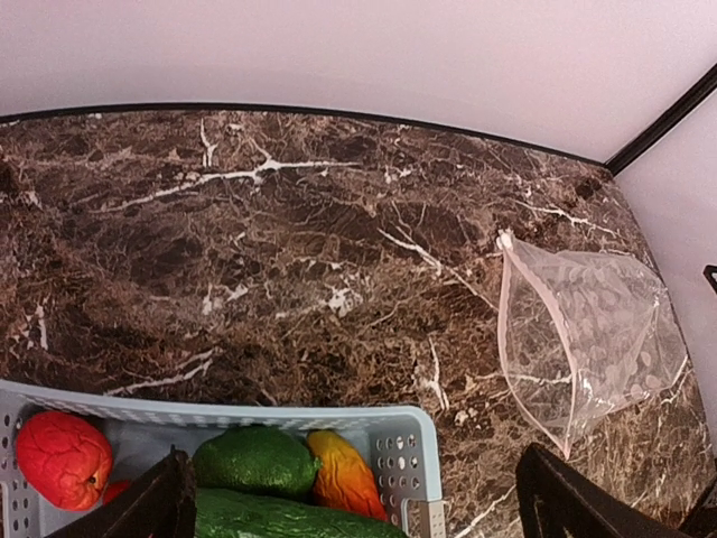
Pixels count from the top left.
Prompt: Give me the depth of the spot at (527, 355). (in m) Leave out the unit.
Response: 0.395

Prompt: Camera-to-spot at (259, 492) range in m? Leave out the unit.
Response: 0.194

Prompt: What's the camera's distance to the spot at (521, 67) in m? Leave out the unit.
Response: 0.461

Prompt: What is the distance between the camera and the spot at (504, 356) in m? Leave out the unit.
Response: 0.383

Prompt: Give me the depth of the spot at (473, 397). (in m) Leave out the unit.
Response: 0.350

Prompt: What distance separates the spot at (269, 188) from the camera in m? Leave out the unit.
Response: 0.377

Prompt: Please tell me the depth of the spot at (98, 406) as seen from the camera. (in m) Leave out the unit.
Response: 0.177

